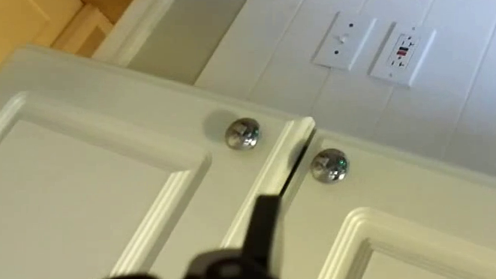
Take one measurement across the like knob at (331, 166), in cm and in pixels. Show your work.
Actual size ~ 3.1 cm
Endpoints: (309, 166), (349, 166)
Apparent size = 349 - 309 = 40 px
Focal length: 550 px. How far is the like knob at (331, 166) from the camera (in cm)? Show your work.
Distance from the camera = focal length * actual size / apparent size = 550 * 3.1 / 40 = 42.6 cm
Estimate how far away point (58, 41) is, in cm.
339.6
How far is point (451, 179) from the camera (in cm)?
41.1
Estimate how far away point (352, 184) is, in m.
0.418
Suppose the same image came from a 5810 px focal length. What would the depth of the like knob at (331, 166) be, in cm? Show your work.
Distance from the camera = focal length * actual size / apparent size = 5810 * 3.1 / 40 = 450.3 cm
